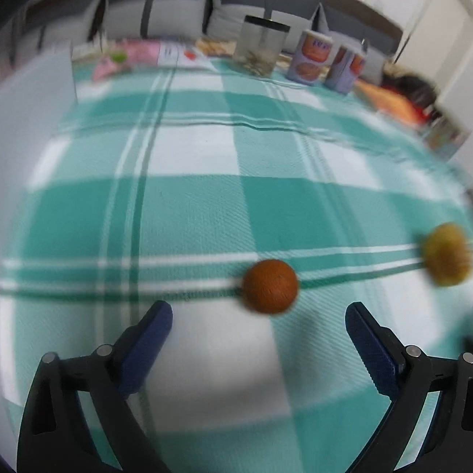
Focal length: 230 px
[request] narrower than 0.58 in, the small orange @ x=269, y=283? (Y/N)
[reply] N.
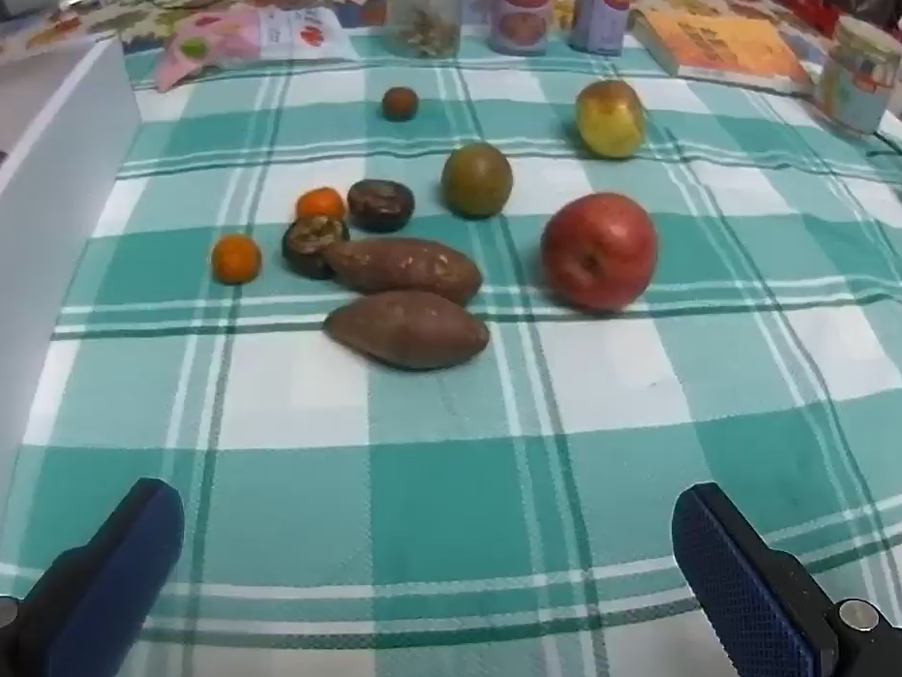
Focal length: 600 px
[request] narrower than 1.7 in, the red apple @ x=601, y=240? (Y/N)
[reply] N.
